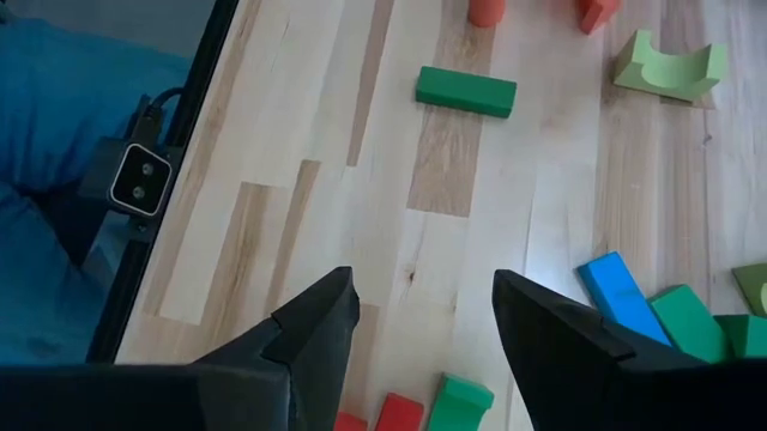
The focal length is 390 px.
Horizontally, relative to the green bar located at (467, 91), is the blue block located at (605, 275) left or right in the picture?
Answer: right
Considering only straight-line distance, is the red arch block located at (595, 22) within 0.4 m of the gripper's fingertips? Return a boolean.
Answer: True
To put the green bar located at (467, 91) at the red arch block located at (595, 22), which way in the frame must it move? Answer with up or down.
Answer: up
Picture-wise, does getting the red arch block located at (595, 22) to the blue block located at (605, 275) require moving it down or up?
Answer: down
